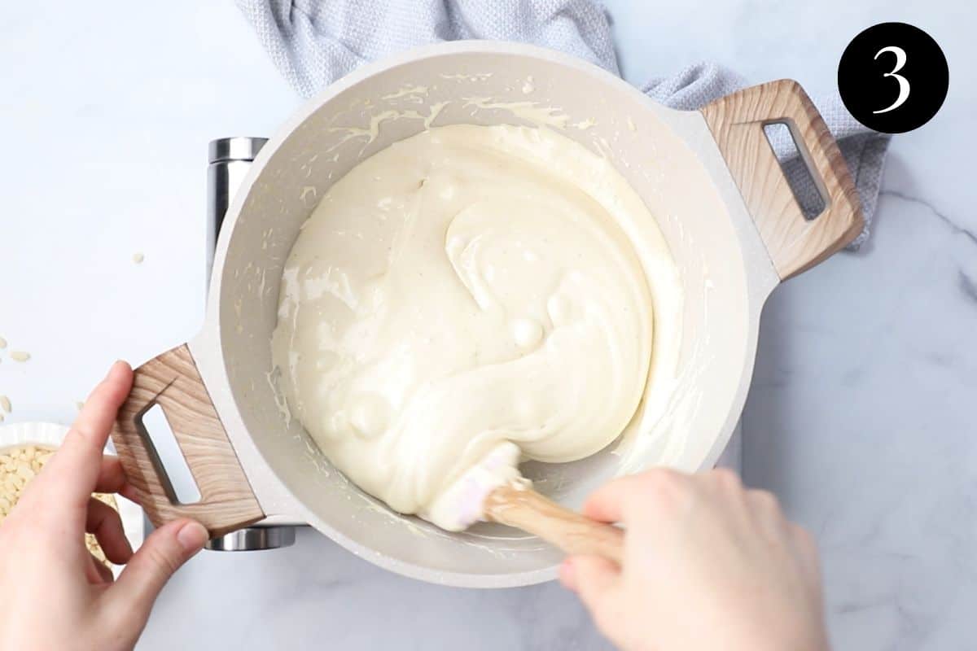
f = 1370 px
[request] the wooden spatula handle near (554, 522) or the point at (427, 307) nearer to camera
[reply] The wooden spatula handle near (554, 522).
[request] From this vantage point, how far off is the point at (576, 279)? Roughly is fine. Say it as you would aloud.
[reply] Seven hundred fifty millimetres.
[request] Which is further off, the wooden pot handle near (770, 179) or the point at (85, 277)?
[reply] The point at (85, 277).
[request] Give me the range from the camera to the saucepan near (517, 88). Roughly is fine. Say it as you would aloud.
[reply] Seven hundred one millimetres.
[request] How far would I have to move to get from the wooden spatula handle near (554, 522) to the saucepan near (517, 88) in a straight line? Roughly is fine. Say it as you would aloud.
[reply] Two hundred thirty-one millimetres.
